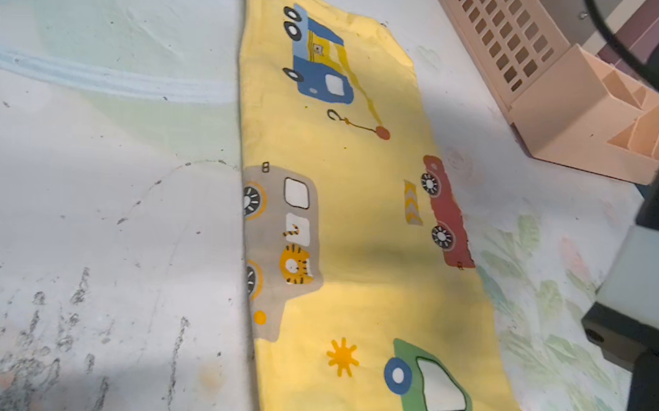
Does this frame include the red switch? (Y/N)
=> N
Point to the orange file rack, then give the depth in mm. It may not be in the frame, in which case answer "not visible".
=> column 541, row 42, 470 millimetres
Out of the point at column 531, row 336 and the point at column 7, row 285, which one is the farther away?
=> The point at column 531, row 336
